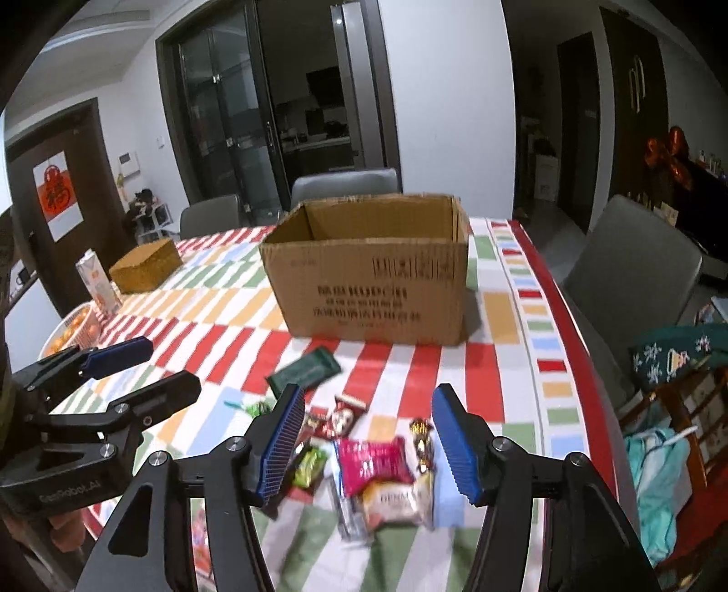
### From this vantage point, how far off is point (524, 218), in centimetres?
About 176.7 centimetres.

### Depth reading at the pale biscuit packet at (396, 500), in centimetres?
About 19.0 centimetres.

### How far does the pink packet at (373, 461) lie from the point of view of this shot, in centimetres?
About 21.6 centimetres.

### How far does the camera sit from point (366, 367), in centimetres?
About 33.6 centimetres.

